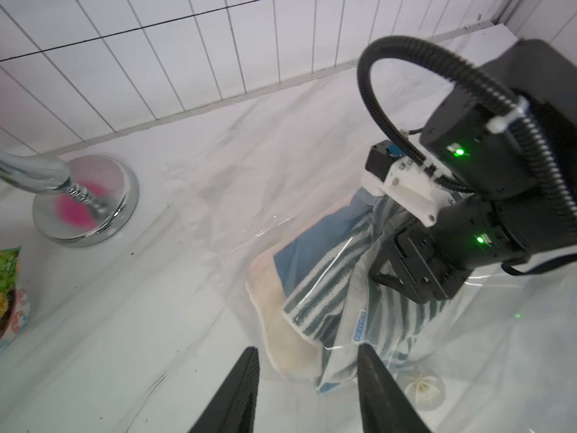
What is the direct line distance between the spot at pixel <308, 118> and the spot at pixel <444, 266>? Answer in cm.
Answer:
34.8 cm.
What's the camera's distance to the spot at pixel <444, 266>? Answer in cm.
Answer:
20.3 cm.
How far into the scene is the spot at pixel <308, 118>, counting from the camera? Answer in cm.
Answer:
46.0 cm.
